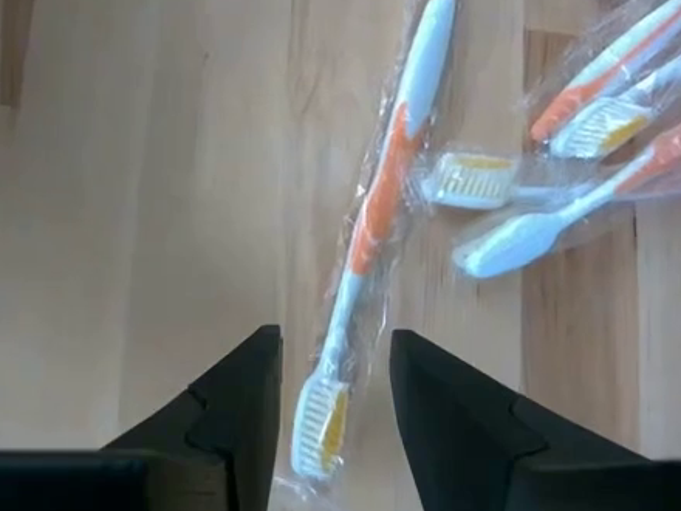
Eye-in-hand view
Does the orange brush at (372,236) appear on the left or right relative to the tool tip?

Right

What is the depth gap between the gripper fingertips and the orange brush at (372,236), along the approach direction only? In centimeters, please. No need to be exact.

7 centimeters

